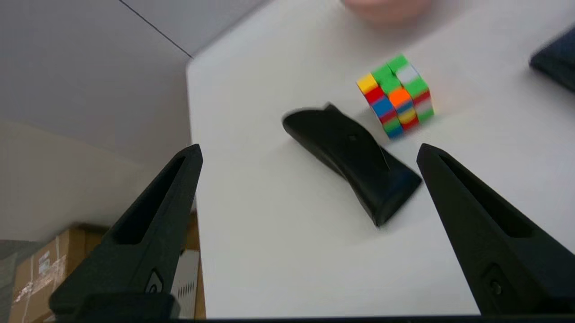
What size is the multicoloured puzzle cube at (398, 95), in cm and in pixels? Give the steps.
Real span ≈ 7.4 cm
Opposite edges: (381, 67), (416, 124)
Span in the image = √((416 - 381)² + (124 - 67)²) = 67 px
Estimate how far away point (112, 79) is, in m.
0.609
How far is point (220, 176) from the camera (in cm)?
45.4
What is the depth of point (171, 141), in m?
0.834
